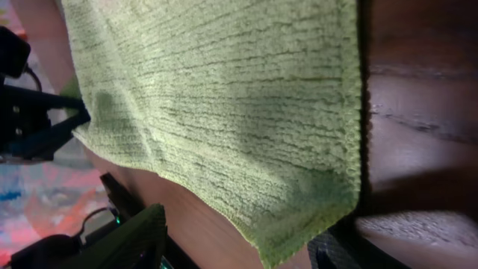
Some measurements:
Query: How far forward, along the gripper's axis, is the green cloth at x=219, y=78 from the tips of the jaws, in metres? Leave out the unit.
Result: 0.034
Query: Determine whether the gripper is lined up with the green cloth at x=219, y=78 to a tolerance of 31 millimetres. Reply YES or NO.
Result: NO
